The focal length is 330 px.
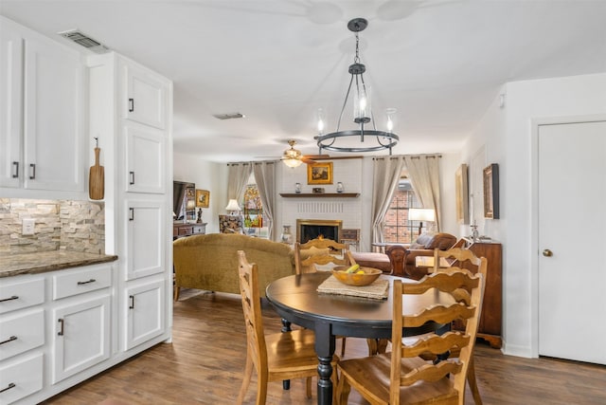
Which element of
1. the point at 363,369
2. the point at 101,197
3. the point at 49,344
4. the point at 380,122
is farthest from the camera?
the point at 380,122

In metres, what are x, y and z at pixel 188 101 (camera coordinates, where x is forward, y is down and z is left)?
(3.75, -1.14, 1.30)

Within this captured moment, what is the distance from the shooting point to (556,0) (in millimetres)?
1882

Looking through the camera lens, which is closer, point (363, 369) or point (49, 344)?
point (363, 369)

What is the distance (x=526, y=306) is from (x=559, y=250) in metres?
0.57

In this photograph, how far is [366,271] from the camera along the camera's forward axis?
2.17m

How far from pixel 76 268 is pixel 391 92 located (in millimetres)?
3161

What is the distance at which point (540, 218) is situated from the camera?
2.96 m

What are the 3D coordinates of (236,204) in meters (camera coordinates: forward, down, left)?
(8.34, 0.05, 1.69)

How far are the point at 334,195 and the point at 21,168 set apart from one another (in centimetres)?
598

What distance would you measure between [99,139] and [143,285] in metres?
1.24

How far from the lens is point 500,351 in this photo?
9.98 feet

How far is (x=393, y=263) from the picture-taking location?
179 inches

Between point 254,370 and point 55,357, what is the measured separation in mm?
1325

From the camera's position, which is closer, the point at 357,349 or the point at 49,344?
the point at 49,344

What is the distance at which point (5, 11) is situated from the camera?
2027 mm

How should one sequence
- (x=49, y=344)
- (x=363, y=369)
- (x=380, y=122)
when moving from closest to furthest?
(x=363, y=369)
(x=49, y=344)
(x=380, y=122)

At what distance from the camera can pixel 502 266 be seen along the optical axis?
3.14m

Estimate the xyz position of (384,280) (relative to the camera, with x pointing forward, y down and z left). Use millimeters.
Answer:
(2273, 536, -566)

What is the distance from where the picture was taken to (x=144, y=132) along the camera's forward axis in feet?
9.26

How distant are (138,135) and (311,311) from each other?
2127 millimetres

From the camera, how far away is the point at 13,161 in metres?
2.15

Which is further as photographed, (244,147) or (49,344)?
(244,147)
